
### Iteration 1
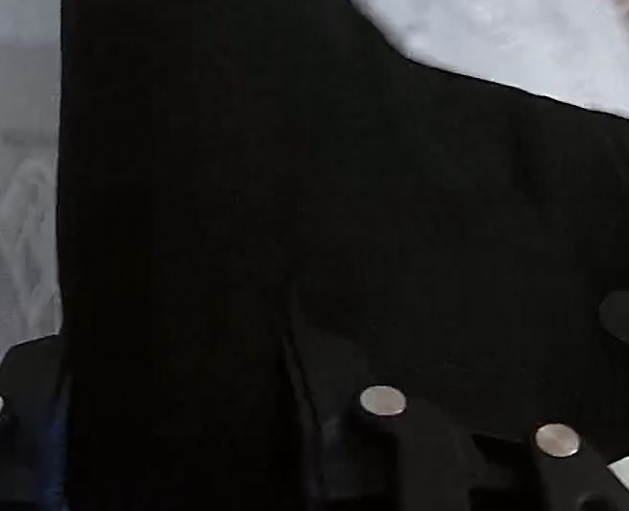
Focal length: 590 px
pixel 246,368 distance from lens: 4.6 inches

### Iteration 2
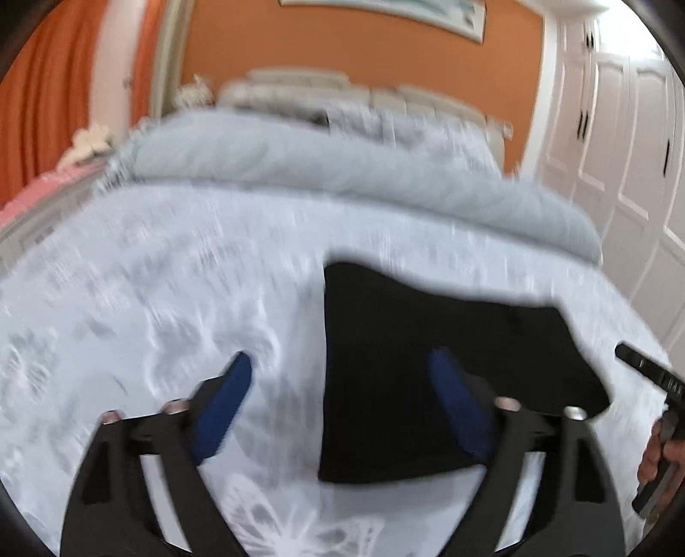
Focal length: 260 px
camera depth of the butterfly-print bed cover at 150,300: 10.0 inches
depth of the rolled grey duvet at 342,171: 23.9 inches
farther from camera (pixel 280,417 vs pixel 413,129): pixel 413,129
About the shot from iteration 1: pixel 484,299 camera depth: 8.8 inches
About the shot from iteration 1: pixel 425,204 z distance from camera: 8.7 inches
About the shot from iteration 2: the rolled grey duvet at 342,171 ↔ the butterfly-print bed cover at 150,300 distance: 20.1 inches
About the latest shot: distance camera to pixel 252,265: 13.7 inches
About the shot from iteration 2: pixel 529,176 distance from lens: 65.8 inches
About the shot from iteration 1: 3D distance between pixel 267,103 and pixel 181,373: 3.1 inches
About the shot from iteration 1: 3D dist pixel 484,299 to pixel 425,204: 1.7 inches
